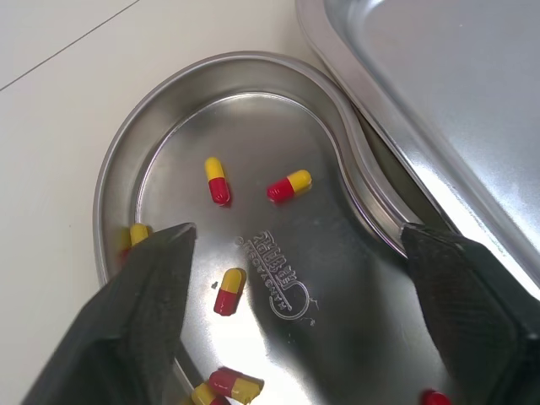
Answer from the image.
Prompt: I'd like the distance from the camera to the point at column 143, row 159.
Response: Close to 0.157 metres.

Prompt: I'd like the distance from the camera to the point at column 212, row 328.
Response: Close to 0.135 metres.

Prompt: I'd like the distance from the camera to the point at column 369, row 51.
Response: Close to 0.159 metres.

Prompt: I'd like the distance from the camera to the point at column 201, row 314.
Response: Close to 0.138 metres.

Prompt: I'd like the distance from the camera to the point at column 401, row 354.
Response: Close to 0.119 metres.

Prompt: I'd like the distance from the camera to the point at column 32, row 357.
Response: Close to 0.142 metres.

